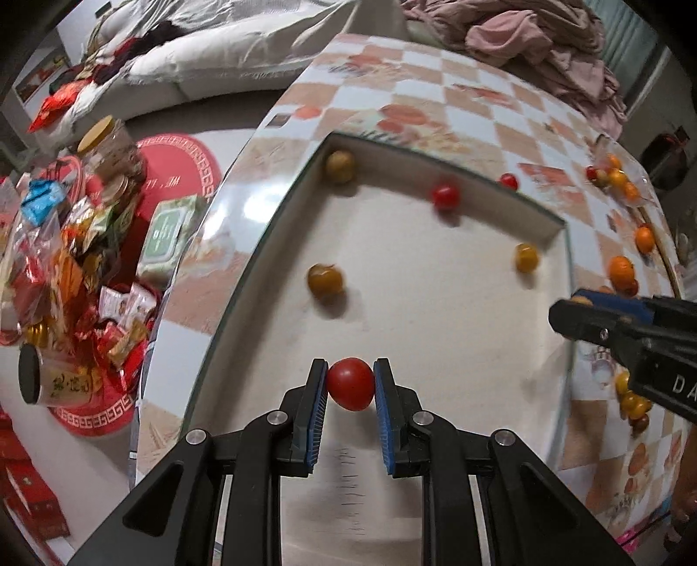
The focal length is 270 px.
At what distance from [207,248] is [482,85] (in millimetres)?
449

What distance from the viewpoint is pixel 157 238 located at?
12.98 inches

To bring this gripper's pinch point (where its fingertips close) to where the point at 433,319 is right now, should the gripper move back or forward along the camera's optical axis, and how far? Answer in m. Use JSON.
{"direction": "forward", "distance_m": 0.035}

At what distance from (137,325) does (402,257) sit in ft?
1.203

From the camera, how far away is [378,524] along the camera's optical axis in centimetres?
12.0

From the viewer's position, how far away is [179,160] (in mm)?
462

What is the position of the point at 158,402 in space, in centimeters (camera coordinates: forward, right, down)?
(14.4, -13.7, 7.4)

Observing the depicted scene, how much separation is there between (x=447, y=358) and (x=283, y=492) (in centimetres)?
13.1

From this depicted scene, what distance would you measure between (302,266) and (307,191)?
5.6 cm

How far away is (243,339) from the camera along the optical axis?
0.155 meters

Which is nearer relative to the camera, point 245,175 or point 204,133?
point 245,175

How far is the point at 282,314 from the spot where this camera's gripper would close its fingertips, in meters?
0.059

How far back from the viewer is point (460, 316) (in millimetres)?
167

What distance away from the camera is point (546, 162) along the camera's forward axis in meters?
0.234

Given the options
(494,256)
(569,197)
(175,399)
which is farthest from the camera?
(569,197)

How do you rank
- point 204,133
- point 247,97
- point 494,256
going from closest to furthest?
point 494,256
point 204,133
point 247,97

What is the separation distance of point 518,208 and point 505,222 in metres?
0.018

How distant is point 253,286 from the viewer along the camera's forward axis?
152 millimetres

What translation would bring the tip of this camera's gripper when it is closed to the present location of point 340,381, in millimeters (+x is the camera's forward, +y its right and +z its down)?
(-21, -4, 1)

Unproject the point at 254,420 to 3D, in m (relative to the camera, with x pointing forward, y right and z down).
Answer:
(0.076, -0.031, 0.040)

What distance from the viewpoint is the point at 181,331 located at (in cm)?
16.1

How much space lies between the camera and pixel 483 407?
0.147 m

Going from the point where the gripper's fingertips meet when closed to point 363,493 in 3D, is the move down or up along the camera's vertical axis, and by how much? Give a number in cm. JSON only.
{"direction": "down", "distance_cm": 8.1}

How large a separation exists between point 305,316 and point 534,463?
5.56 inches

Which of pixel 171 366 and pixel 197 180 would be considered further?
pixel 197 180

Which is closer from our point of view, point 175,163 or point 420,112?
point 420,112

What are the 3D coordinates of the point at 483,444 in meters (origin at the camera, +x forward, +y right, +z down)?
(0.067, 0.041, 0.046)
